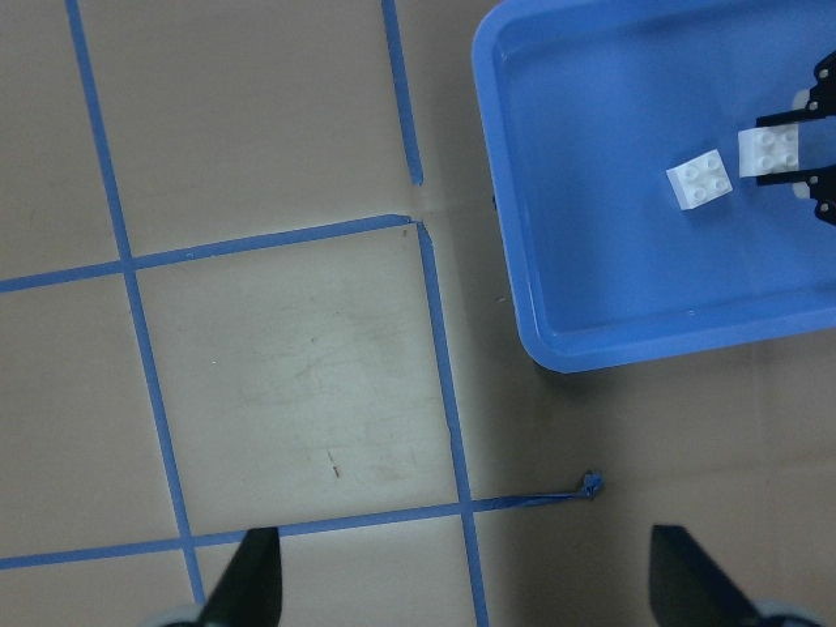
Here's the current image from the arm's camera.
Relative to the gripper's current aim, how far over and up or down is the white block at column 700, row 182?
Right: 185 mm / up: 121 mm.
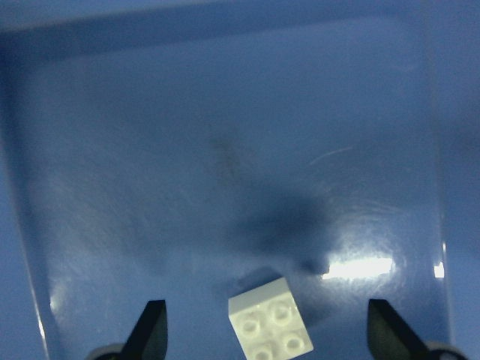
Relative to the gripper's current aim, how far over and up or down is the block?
Left: 2 mm / down: 7 mm.
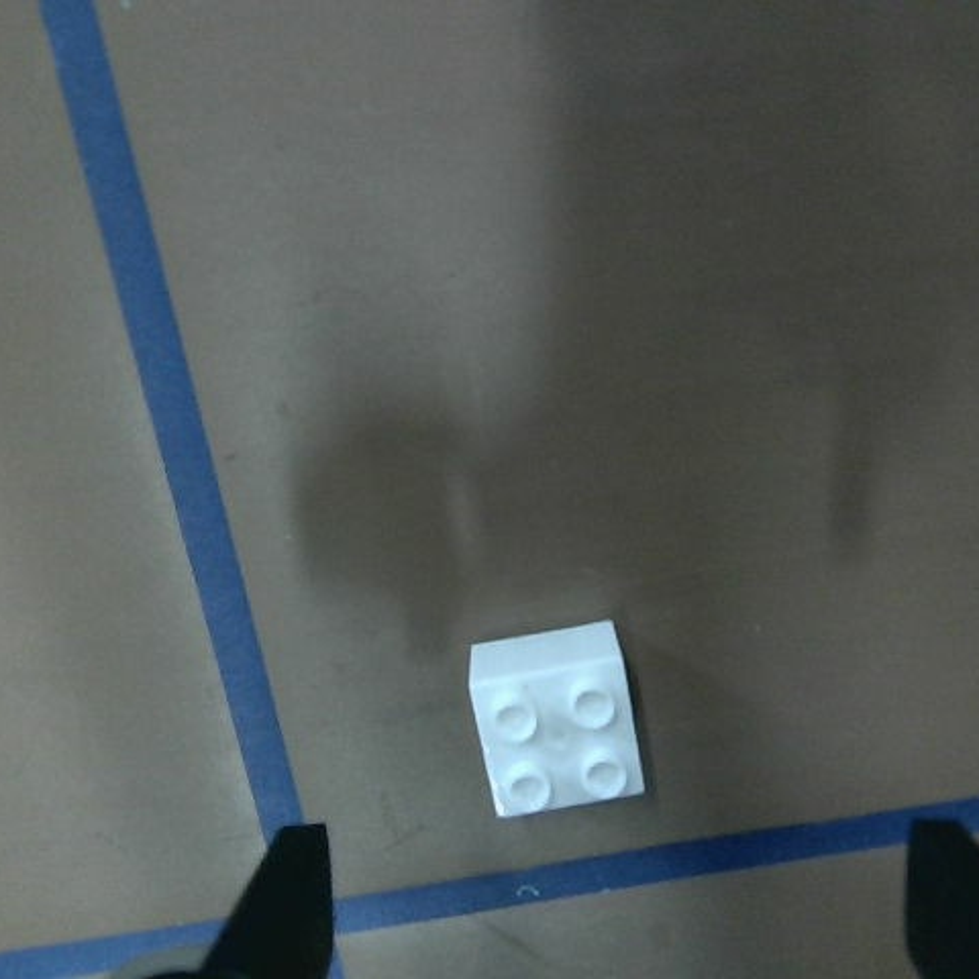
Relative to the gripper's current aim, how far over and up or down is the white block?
Left: 12 mm / up: 13 mm.
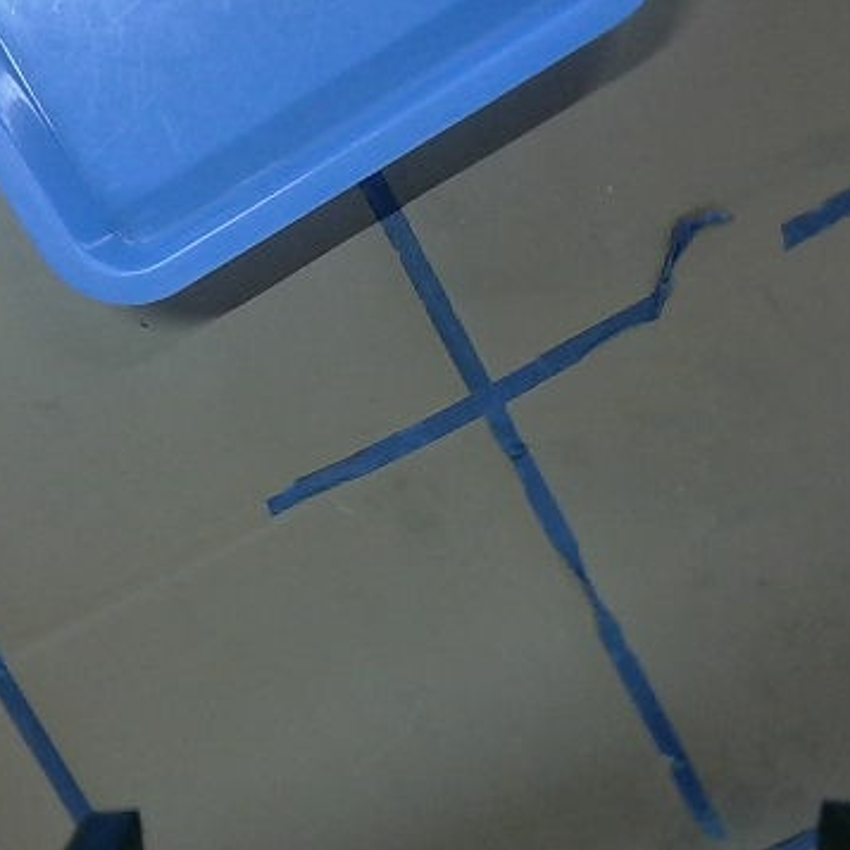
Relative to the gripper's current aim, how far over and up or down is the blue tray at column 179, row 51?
Left: 97 mm / up: 177 mm.
